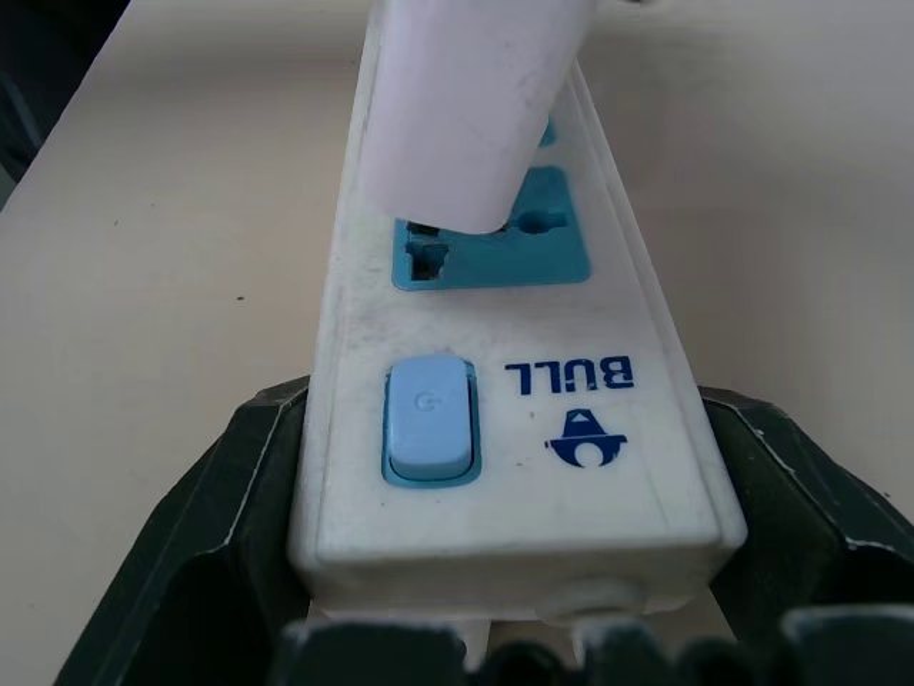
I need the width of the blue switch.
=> 1.2 centimetres.
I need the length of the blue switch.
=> 1.8 centimetres.
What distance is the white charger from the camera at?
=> 6.7 centimetres.
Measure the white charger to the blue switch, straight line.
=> 3.9 centimetres.
